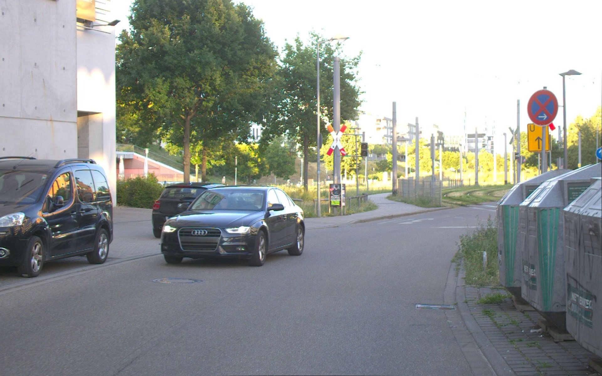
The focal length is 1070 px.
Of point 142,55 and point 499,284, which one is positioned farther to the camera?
point 142,55

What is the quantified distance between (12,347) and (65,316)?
2.20 m

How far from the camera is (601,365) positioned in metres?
8.32

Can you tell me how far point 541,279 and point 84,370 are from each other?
448 centimetres

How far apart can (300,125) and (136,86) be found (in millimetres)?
14397

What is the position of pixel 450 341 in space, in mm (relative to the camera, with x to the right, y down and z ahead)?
(1451, 1503, 10322)

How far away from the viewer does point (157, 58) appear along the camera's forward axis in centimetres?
4855

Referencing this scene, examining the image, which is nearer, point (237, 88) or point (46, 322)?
point (46, 322)

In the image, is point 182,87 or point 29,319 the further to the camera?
point 182,87

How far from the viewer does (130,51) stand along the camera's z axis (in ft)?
155

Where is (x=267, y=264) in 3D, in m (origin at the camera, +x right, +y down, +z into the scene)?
(-0.54, 1.40, 18.75)

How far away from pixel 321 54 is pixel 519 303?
5163 cm

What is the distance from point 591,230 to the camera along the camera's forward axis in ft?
25.5

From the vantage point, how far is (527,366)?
865 centimetres

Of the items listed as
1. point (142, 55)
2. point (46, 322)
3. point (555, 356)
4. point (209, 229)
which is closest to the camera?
point (555, 356)

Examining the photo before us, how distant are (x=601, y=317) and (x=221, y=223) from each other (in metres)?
11.7

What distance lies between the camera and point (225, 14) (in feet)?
162

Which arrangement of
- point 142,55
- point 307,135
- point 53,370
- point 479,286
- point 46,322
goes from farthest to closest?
point 307,135, point 142,55, point 479,286, point 46,322, point 53,370

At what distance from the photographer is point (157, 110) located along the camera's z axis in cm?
5000

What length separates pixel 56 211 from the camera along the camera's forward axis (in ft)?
54.7

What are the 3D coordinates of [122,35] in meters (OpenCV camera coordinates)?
(-6.59, -5.51, 40.17)

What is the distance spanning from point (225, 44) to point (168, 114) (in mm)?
4503

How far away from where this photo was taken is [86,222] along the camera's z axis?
17.4m
